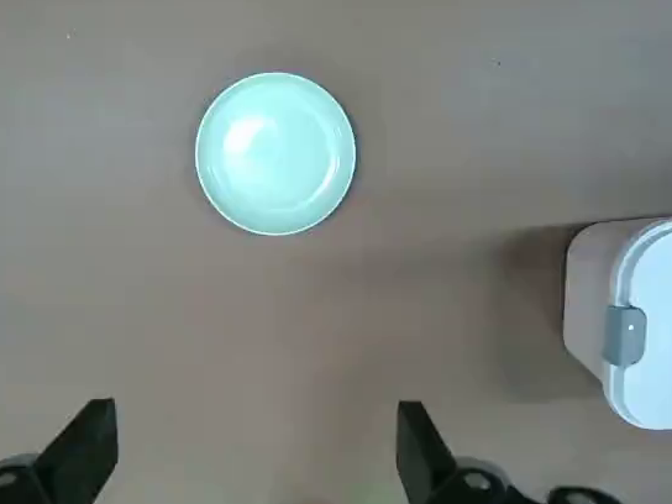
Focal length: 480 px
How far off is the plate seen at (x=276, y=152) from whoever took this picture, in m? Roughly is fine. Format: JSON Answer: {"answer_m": 0.61}
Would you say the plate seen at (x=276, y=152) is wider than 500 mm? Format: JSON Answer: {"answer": false}
